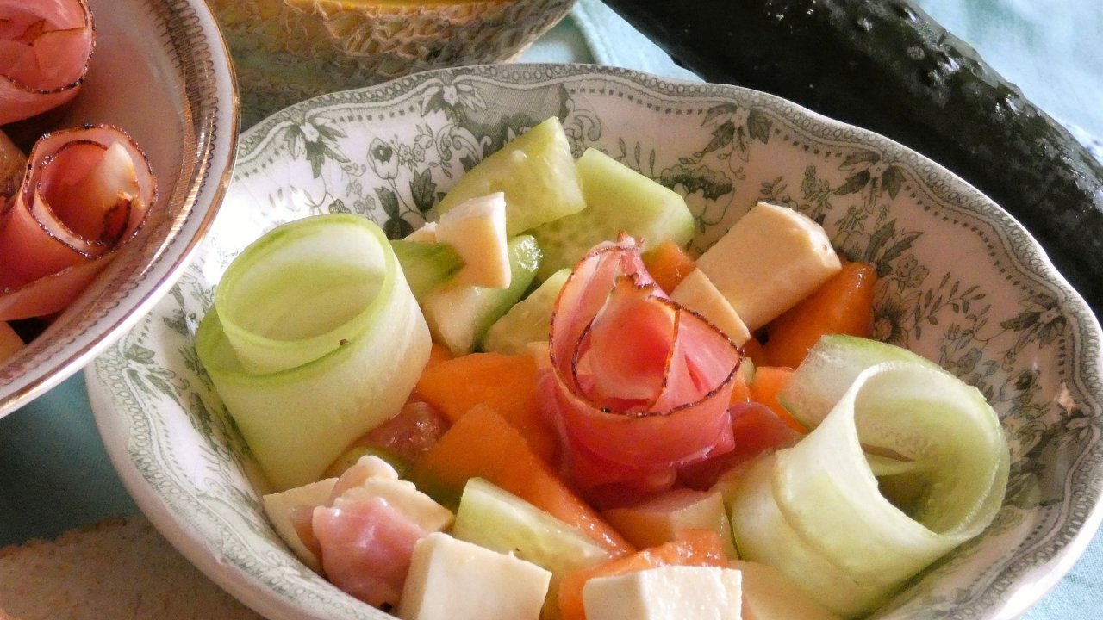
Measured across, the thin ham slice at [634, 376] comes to 0.044 metres.
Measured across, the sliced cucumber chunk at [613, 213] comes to 0.024 metres.
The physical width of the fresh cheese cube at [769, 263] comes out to 0.021 metres.
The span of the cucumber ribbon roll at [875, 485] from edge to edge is 0.048 metres.
